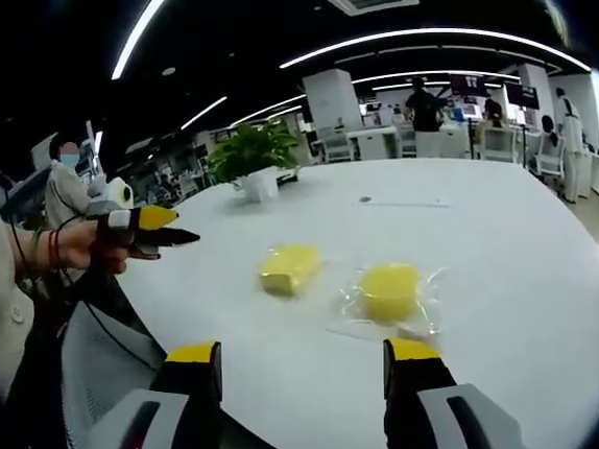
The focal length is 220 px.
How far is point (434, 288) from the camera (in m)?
0.274
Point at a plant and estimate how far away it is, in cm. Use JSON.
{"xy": [253, 150], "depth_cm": 74.6}
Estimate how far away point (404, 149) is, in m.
2.723
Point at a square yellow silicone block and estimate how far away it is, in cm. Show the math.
Pixel: (292, 265)
Opposite edges: (269, 292), (307, 246)
Size in pixels = sqrt((307 - 269)^2 + (292 - 246)^2) = 60 px
True size: about 10.5 cm
Depth = focal length * true size / size in pixels = 220 * 10.5 / 60 = 38.5 cm
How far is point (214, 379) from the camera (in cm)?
7.3
